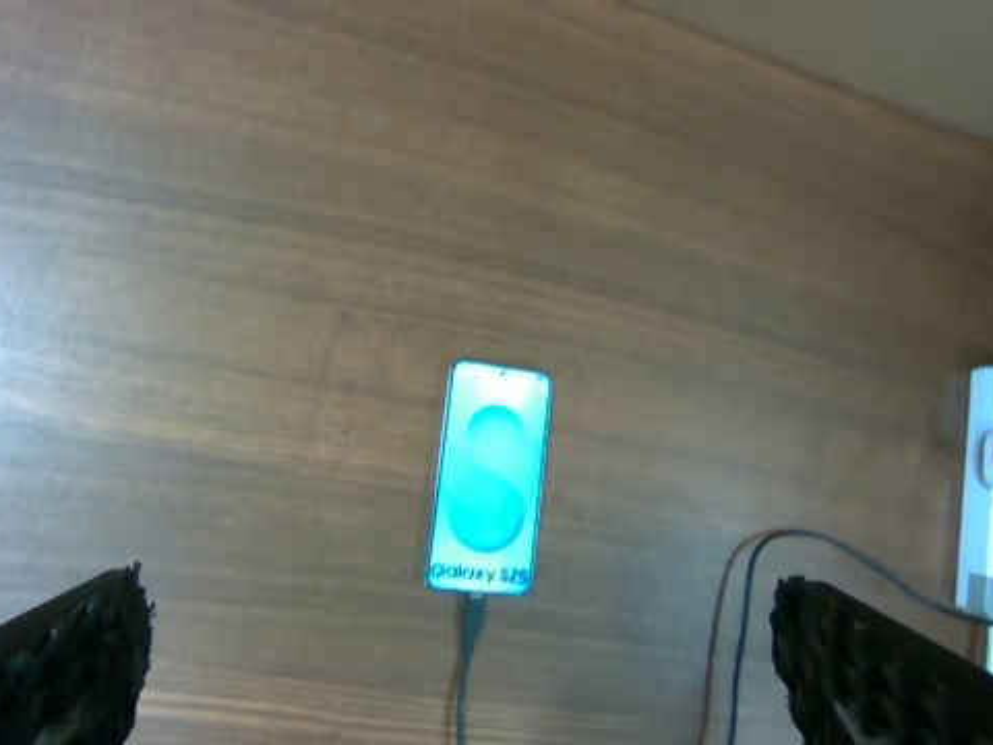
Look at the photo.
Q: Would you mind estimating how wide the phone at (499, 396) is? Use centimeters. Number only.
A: 7
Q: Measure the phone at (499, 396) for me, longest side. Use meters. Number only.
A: 0.14
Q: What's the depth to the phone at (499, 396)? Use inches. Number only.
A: 17
